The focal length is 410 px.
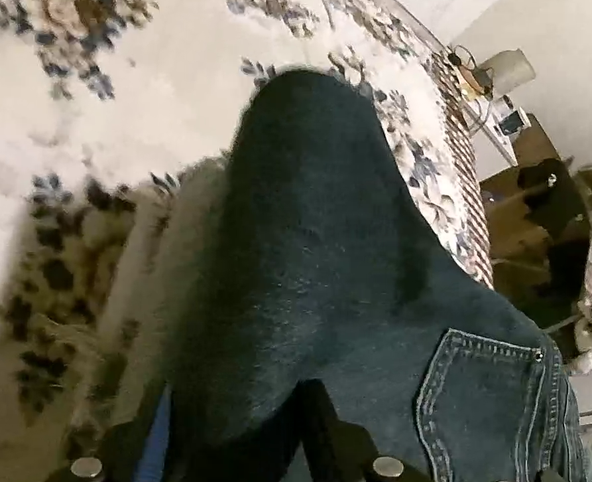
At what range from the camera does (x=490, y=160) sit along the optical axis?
158.6 centimetres

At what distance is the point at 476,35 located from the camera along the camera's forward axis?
135.9 cm

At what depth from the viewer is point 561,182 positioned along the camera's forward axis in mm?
1520

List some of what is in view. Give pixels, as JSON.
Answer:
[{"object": "stitched back pocket", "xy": [480, 402]}, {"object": "blue jeans", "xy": [313, 257]}]

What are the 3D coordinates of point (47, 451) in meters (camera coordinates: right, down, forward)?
(-0.191, 0.165, 0.244)

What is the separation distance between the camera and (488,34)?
134.1 cm

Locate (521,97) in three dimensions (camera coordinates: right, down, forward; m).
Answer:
(1.023, -0.648, 1.533)

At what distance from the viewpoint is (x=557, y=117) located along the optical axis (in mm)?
1556

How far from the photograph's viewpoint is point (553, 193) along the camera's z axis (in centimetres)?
152.6

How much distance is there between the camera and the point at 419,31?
134.6 cm

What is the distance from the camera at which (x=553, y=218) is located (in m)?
1.573
